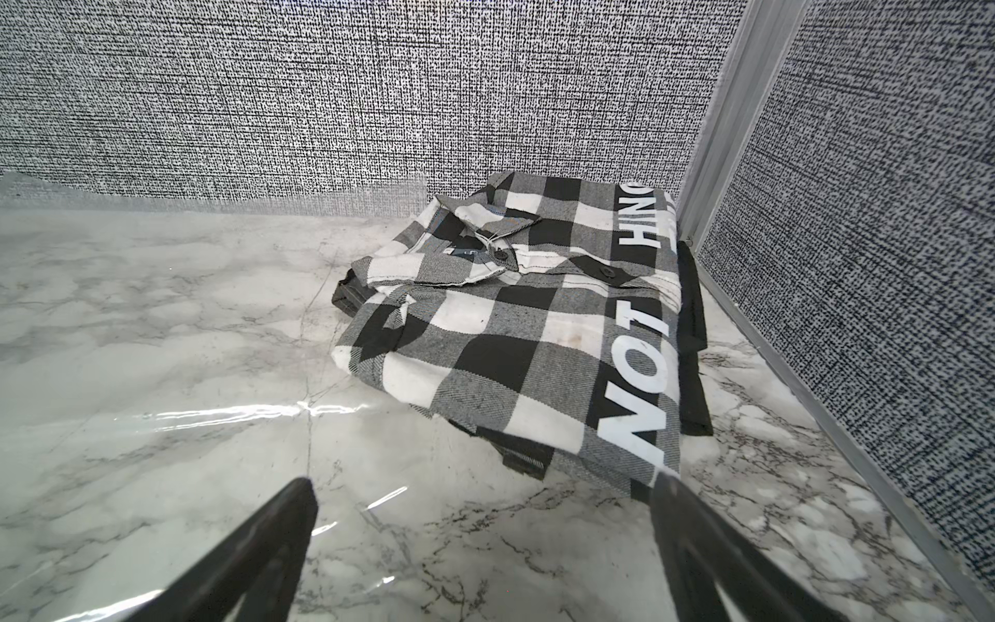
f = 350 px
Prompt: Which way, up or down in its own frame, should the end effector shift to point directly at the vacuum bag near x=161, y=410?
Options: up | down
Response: down

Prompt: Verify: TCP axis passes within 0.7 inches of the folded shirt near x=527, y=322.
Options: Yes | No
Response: No

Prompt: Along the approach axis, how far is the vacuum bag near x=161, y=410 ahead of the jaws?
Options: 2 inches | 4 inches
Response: 4 inches

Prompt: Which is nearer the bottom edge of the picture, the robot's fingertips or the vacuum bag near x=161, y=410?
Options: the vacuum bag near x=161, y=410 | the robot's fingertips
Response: the robot's fingertips

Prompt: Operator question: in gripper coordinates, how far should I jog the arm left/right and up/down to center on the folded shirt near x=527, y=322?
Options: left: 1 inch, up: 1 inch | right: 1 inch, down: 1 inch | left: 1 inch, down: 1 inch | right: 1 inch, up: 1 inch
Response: right: 1 inch, down: 1 inch

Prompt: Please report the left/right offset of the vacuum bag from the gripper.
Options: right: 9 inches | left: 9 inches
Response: left: 9 inches

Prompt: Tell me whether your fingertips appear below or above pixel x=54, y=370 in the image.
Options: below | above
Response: below

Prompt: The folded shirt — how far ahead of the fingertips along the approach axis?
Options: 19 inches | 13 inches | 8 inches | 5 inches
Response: 5 inches

